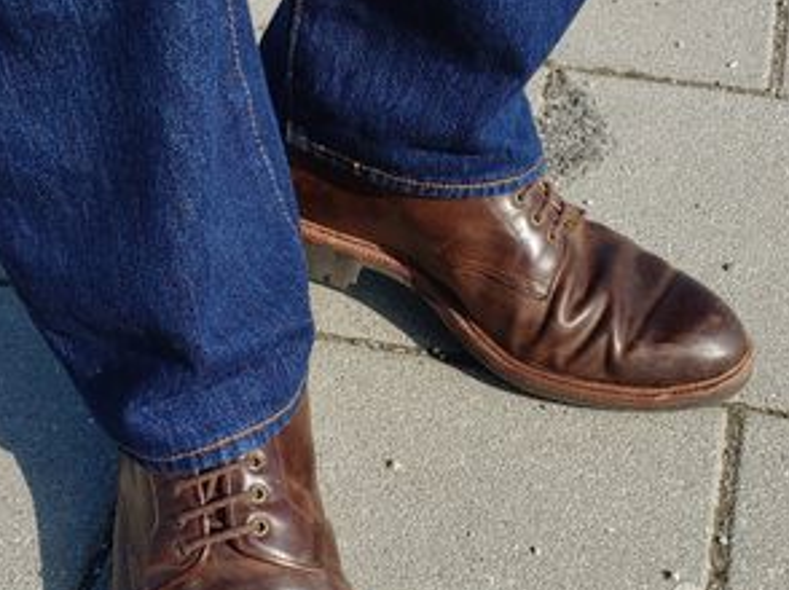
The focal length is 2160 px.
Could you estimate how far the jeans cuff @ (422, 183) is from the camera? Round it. Approx. 42 in.
